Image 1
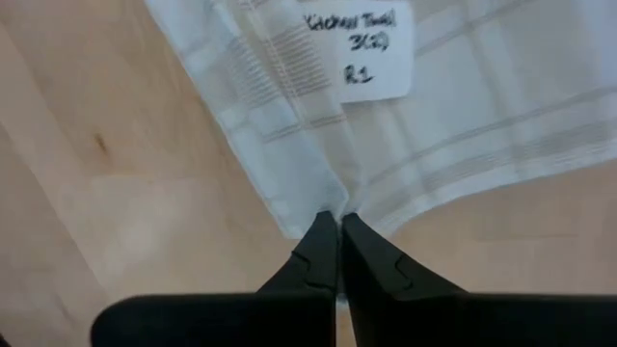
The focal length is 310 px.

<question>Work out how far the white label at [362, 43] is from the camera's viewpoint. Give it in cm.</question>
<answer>13.6 cm</answer>
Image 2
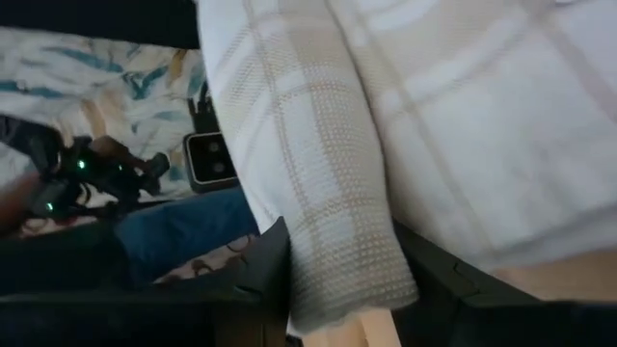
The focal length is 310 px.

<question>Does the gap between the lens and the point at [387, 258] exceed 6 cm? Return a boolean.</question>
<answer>true</answer>
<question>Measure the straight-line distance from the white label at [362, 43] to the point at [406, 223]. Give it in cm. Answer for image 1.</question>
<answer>9.5 cm</answer>
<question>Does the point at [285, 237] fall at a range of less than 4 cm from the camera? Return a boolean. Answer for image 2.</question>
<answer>false</answer>
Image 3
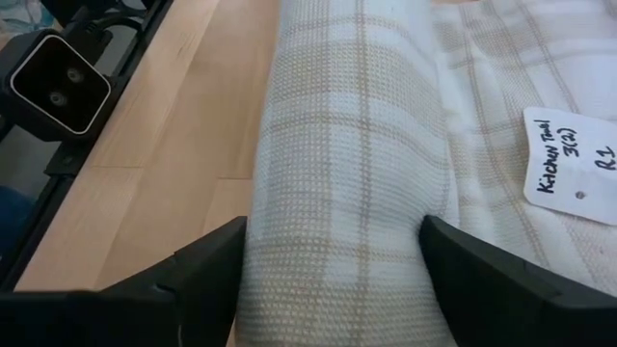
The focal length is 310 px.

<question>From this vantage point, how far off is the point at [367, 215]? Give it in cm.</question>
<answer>9.1 cm</answer>
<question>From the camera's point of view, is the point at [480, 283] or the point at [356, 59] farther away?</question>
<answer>the point at [356, 59]</answer>
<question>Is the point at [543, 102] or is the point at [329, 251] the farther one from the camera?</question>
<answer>the point at [543, 102]</answer>
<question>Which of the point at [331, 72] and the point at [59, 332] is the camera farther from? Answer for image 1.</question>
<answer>the point at [59, 332]</answer>
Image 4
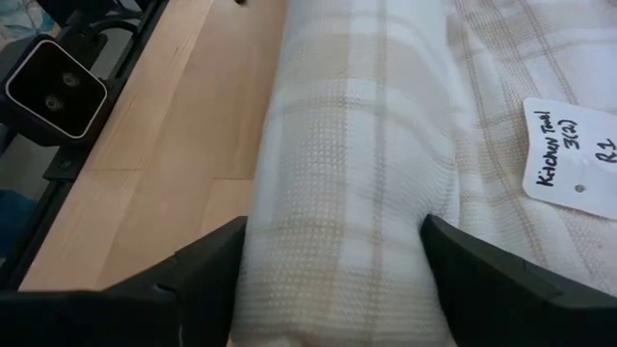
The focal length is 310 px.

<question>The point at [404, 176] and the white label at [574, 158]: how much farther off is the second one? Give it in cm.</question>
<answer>2.1 cm</answer>
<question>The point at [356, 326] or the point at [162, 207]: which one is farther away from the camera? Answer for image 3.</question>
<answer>the point at [162, 207]</answer>
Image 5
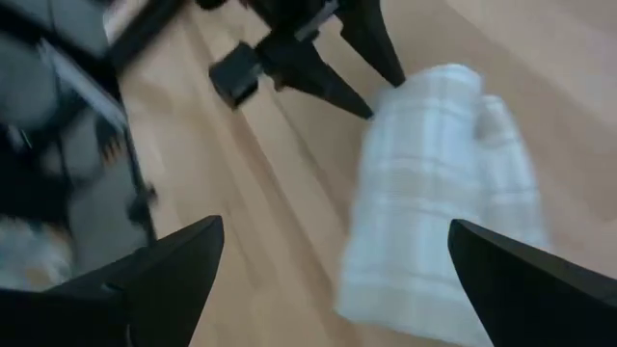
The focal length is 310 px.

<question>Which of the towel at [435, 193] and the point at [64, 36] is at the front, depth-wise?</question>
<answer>the towel at [435, 193]</answer>
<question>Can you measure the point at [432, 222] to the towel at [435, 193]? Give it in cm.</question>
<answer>2.0 cm</answer>
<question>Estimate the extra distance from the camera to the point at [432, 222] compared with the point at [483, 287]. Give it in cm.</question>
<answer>11.5 cm</answer>
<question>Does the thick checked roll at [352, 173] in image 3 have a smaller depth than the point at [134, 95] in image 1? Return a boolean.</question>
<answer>true</answer>
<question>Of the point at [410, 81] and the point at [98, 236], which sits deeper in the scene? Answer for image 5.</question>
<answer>the point at [98, 236]</answer>
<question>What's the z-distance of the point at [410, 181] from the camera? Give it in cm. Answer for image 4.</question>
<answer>10.4 cm</answer>
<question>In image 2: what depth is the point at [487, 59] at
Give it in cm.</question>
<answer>9.7 cm</answer>
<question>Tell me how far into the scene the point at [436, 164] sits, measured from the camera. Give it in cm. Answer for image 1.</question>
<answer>15.1 cm</answer>
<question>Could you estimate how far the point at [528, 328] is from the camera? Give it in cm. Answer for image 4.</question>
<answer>6.1 cm</answer>
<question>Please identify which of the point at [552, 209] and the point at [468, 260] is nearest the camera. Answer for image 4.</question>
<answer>the point at [468, 260]</answer>
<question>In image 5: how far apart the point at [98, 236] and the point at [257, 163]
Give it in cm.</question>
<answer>206.2 cm</answer>
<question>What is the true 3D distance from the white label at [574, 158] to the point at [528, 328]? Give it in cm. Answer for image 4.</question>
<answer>9.6 cm</answer>
